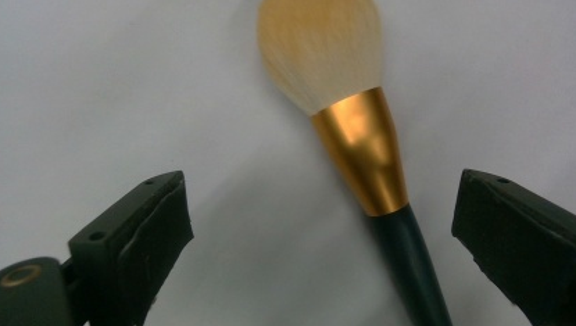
Is the big powder brush near x=357, y=146 in excess of 7 cm from the lens? Not visible? Then just say 'skip'. Yep.
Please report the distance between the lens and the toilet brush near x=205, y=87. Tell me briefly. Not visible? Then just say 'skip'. skip
